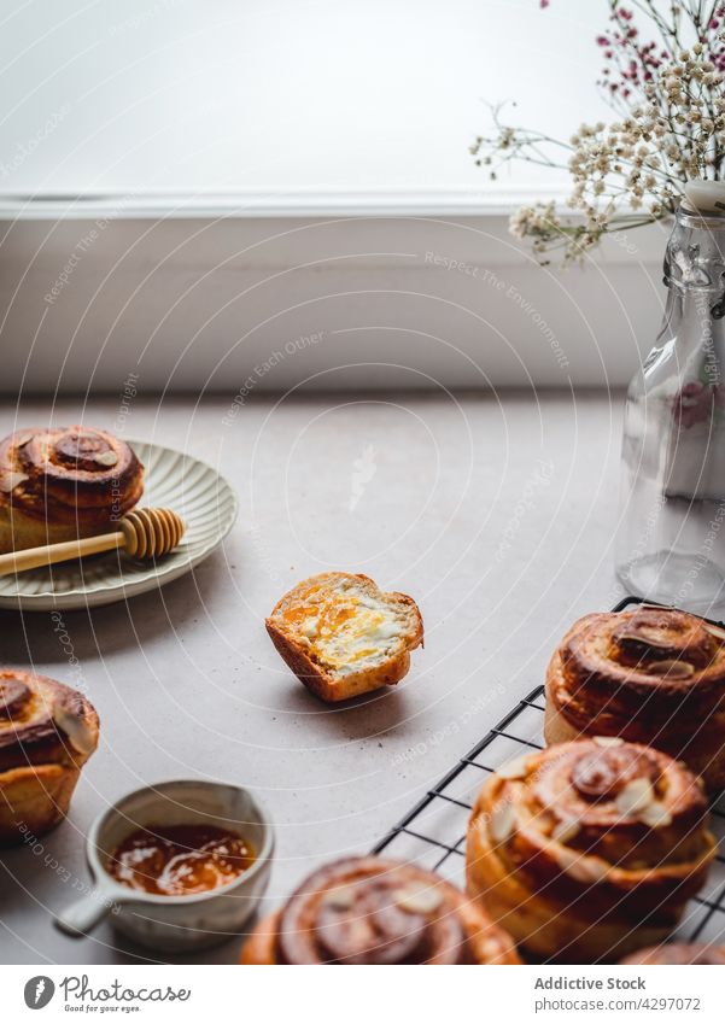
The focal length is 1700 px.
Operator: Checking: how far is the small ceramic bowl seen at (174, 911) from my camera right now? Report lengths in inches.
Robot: 22.8 inches
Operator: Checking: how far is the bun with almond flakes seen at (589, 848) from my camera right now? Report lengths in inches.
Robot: 22.6 inches
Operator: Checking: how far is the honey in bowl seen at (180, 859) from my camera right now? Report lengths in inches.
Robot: 24.0 inches
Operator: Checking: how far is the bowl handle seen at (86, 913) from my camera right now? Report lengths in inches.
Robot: 22.9 inches
